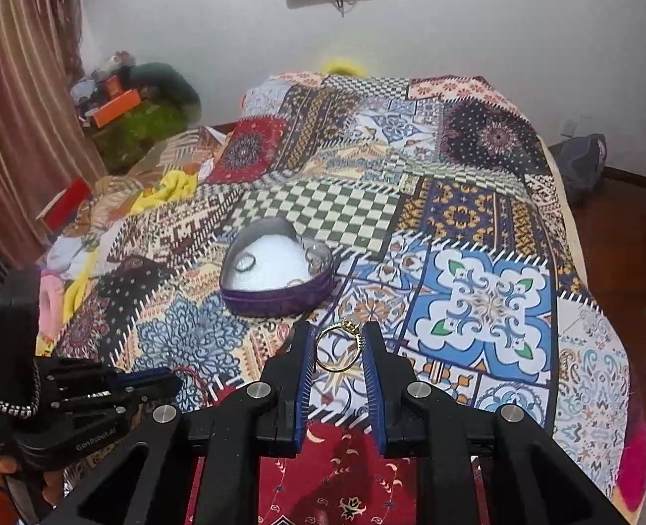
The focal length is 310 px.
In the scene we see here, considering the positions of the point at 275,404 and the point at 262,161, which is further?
the point at 262,161

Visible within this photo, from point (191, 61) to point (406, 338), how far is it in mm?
1863

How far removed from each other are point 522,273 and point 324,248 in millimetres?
194

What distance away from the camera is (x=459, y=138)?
0.579 metres

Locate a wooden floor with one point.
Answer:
(620,246)

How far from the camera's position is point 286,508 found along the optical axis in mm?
127

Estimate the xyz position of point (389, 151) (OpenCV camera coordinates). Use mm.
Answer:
(118, -200, 518)

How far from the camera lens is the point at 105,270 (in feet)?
1.327

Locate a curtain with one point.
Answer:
(1, 127)

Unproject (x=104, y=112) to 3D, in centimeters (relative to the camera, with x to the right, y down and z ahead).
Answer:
(-114.4, -76.8, 114.9)

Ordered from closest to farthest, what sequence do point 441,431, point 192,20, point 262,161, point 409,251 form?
1. point 441,431
2. point 409,251
3. point 262,161
4. point 192,20

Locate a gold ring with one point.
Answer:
(337,344)

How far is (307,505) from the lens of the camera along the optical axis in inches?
4.99

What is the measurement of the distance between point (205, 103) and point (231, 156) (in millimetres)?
1242

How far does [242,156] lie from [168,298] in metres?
0.474

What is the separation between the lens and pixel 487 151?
0.547 m

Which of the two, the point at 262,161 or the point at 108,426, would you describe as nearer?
the point at 108,426

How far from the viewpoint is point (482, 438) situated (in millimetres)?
60

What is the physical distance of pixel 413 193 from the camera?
351 mm

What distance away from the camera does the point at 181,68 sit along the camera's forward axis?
1.409 metres
